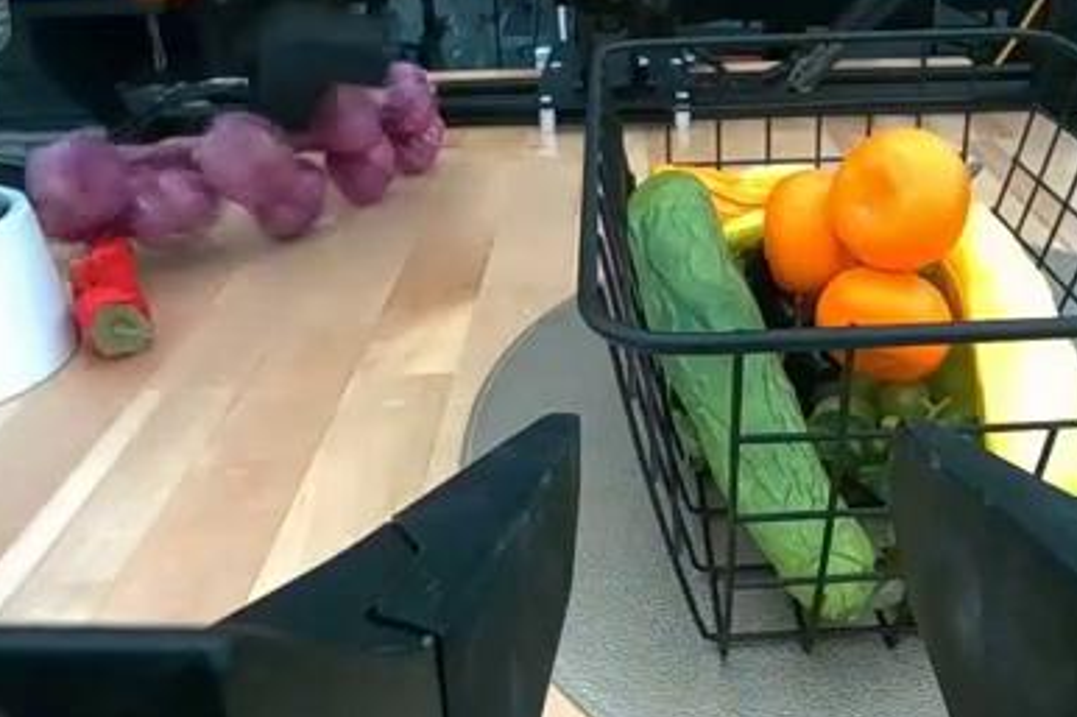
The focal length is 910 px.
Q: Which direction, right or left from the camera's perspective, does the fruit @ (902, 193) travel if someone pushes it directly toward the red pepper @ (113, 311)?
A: left
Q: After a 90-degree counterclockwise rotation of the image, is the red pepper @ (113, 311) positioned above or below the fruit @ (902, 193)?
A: below
